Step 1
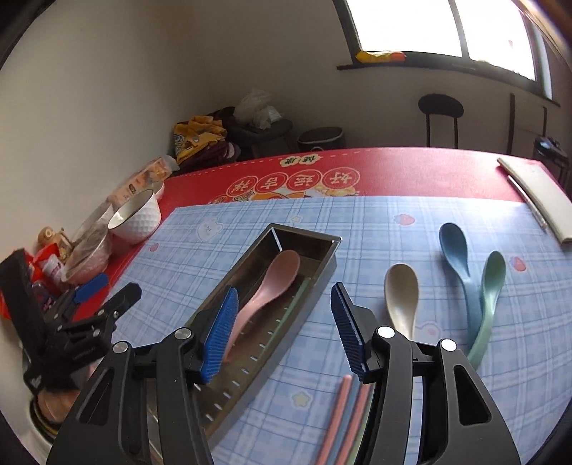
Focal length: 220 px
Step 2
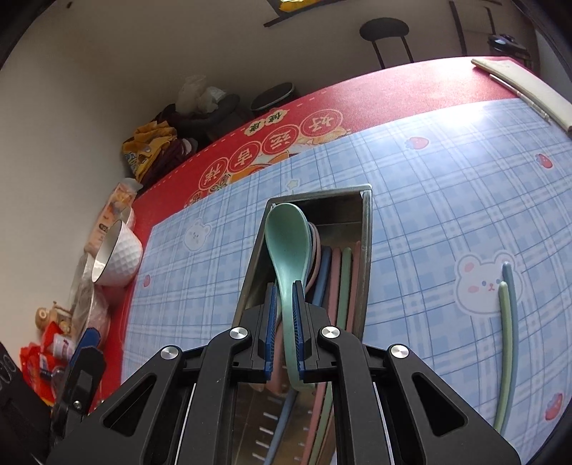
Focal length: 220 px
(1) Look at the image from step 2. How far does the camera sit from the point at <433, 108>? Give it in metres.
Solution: about 0.212 meters
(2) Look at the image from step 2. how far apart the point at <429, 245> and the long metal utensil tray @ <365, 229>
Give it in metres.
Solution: about 0.064 meters
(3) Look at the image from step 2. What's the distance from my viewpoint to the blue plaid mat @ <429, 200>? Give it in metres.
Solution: about 0.166 meters
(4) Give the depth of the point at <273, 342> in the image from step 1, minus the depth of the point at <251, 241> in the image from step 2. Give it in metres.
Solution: -0.087 meters
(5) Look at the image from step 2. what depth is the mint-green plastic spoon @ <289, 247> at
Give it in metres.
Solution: about 0.175 meters
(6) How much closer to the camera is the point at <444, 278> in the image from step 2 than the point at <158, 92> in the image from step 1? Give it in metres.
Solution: 0.648 meters
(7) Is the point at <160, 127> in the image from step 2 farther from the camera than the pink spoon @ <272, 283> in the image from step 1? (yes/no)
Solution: yes
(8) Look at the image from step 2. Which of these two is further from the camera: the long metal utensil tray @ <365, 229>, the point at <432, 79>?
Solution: the point at <432, 79>
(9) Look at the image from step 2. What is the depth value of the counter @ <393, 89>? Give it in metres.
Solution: about 0.271 meters
